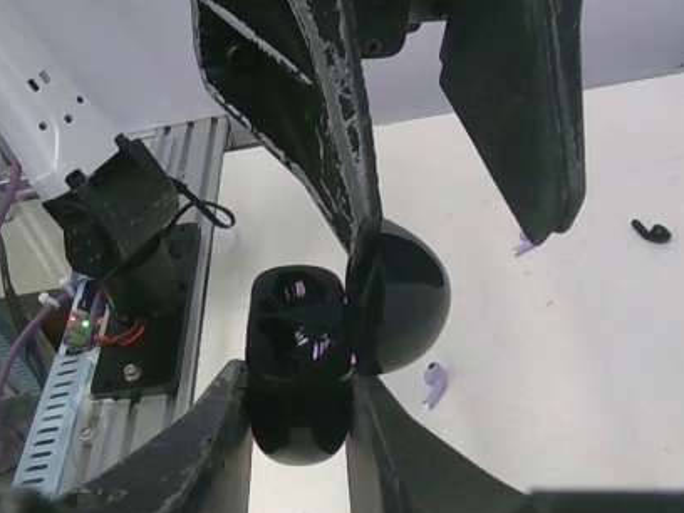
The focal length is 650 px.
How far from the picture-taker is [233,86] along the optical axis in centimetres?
16.9

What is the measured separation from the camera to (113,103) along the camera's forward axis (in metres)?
0.772

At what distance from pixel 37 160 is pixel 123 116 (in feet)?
1.223

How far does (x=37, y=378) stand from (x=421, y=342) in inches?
19.45

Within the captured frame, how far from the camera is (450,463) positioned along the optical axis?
3.46 inches

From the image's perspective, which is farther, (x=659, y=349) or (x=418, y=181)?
(x=418, y=181)

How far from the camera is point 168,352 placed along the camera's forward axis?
0.506m

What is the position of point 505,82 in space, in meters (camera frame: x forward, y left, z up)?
(0.154, -0.037, 0.039)

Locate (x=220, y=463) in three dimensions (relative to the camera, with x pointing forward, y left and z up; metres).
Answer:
(0.089, 0.017, -0.029)

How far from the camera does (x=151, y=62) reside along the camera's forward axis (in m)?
0.744

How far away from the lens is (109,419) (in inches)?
18.78

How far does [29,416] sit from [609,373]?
442mm

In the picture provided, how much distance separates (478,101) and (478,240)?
0.400 meters

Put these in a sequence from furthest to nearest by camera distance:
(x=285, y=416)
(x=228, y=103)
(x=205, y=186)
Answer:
(x=205, y=186), (x=228, y=103), (x=285, y=416)

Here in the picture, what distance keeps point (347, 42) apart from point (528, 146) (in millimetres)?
48

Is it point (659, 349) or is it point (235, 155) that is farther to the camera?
point (235, 155)

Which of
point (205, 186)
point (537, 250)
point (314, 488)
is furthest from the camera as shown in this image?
point (205, 186)

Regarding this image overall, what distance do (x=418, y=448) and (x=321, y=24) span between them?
0.267 ft

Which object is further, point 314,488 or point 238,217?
point 238,217

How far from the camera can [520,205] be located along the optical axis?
0.153 metres

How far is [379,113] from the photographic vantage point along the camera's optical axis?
804mm

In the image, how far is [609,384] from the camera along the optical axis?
434 mm

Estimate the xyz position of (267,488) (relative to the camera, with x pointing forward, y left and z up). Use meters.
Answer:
(0.413, 0.048, -0.151)
